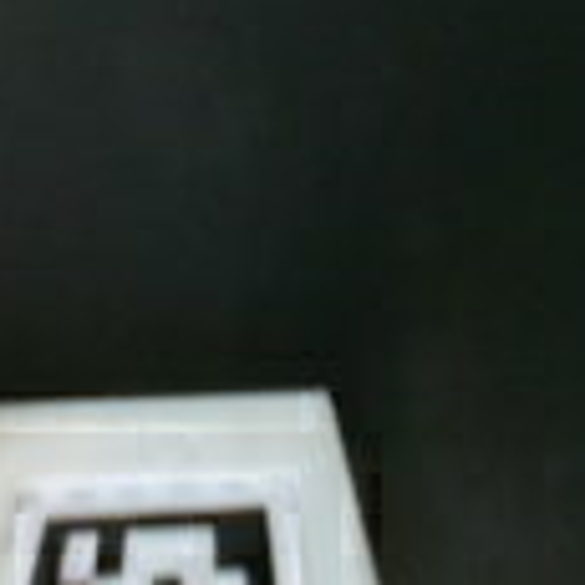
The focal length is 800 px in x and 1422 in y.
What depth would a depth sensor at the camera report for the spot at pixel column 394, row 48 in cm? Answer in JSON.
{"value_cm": 9.8}

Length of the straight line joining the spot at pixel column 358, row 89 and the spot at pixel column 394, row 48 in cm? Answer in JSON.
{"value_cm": 0.5}

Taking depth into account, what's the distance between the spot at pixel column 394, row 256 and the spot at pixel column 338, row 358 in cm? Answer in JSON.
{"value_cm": 1.0}

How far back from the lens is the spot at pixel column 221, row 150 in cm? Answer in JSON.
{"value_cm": 9.7}

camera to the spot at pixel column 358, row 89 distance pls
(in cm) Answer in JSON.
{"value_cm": 9.8}

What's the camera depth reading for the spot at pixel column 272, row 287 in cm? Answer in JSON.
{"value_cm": 10.1}

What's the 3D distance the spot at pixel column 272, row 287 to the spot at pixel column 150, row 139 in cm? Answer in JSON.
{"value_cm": 1.8}

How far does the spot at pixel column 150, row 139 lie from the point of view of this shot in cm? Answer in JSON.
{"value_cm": 9.6}

